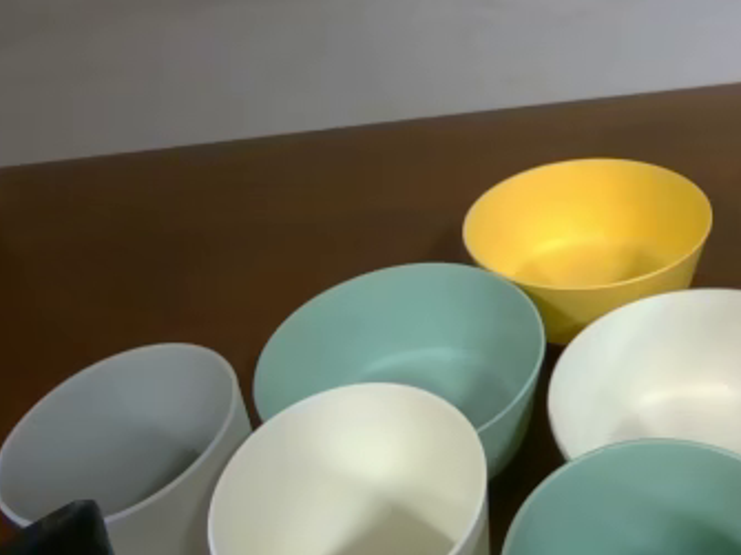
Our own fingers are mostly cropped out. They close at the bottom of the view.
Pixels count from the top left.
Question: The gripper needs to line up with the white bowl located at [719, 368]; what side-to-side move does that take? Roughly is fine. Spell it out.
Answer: right by eleven centimetres

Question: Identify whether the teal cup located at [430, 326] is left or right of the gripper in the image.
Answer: left

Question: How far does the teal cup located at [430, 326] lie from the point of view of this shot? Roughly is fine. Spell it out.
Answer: thirty-five centimetres

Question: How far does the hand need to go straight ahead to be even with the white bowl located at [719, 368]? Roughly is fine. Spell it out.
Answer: eighteen centimetres

